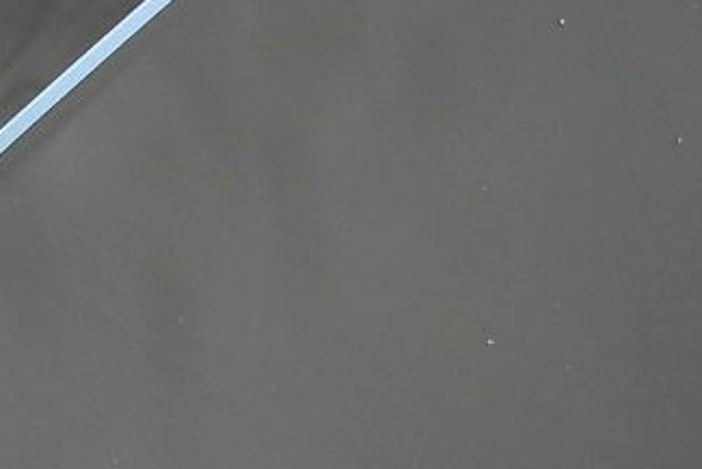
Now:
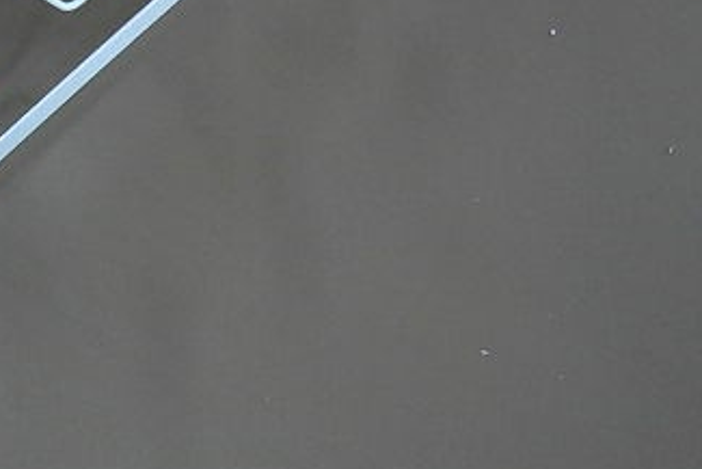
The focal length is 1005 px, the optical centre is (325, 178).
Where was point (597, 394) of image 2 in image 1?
[603, 385]
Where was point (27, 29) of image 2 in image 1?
[33, 15]
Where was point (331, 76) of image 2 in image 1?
[339, 64]
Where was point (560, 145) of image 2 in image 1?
[568, 135]
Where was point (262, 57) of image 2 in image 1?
[269, 45]
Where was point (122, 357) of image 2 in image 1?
[127, 344]
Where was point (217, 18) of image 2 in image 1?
[224, 5]
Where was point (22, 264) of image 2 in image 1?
[28, 251]
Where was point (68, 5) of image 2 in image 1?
out of view
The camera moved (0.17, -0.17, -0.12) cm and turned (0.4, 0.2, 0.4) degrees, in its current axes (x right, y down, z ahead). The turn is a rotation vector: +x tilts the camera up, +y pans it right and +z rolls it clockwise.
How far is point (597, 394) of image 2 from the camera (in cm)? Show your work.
Match in image 1: (603, 385)
Lens distortion: small
Corrected for the turn = (603, 385) rotated by (-0.4, -0.2, -0.4) degrees = (601, 390)
Shift in x = 601 - 597 = 4 px, too small to triangulate
Estimated depth: about 38.5 cm
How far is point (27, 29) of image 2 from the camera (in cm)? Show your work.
Match in image 1: (33, 15)
Lens distortion: small
Corrected for the turn = (33, 15) rotated by (-0.4, -0.2, -0.4) degrees = (28, 24)
Shift in y = 24 - 29 = -5 px, too small to triangulate
Estimated depth: about 44.2 cm
